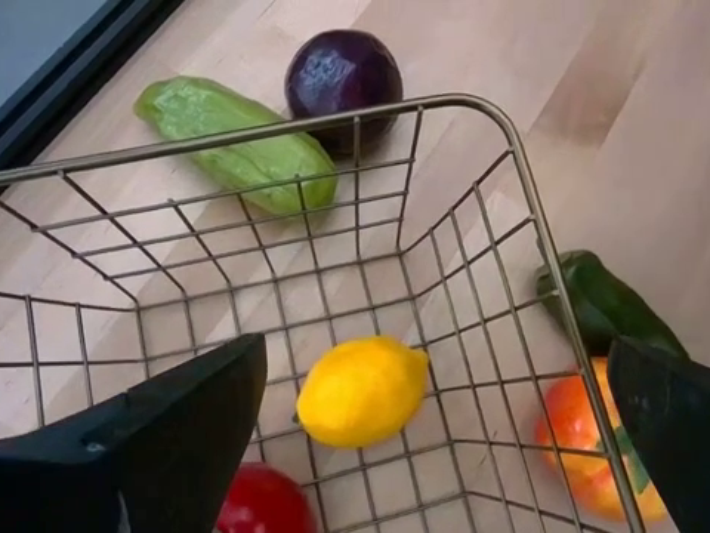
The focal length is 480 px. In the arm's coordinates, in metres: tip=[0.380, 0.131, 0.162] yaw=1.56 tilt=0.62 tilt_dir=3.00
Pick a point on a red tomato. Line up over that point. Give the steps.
Red tomato: pixel (265, 502)
Going straight down, the gripper lands at: (395, 380)
Error right in the picture ≈ -0.059 m
Error up in the picture ≈ -0.055 m
Picture right, in the arm's axes = (cos(yaw), sin(yaw)) = (cos(1.56), sin(1.56)) = (0.011, 1.000)
Picture up, in the arm's axes = (-sin(yaw), cos(yaw)) = (-1.000, 0.011)
Move = error right × picture right + error up × picture up = -0.059 × (0.011, 1.000) + (-0.055) × (-1.000, 0.011) = (0.054, -0.060) m
Goal = tip + move = (0.380, 0.131) + (0.054, -0.060) = (0.434, 0.071) m
Length of the move = √(0.054² + (-0.060)²) = 0.081 m
Lined up already (within 0.02 m)? 0.081 ≥ 0.02, so no
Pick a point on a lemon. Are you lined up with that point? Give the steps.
Lemon: pixel (363, 388)
Going straight down, the gripper lands at: (395, 380)
Error right in the picture ≈ -0.017 m
Error up in the picture ≈ -0.004 m
Picture right, in the arm's axes = (cos(yaw), sin(yaw)) = (cos(1.56), sin(1.56)) = (0.011, 1.000)
Picture up, in the arm's axes = (-sin(yaw), cos(yaw)) = (-1.000, 0.011)
Move = error right × picture right + error up × picture up = -0.017 × (0.011, 1.000) + (-0.004) × (-1.000, 0.011) = (0.004, -0.017) m
Goal = tip + move = (0.380, 0.131) + (0.004, -0.017) = (0.384, 0.114) m
Length of the move = √(0.004² + (-0.017)²) = 0.017 m
Lined up (within 0.02 m)? 0.017 < 0.02, so yes
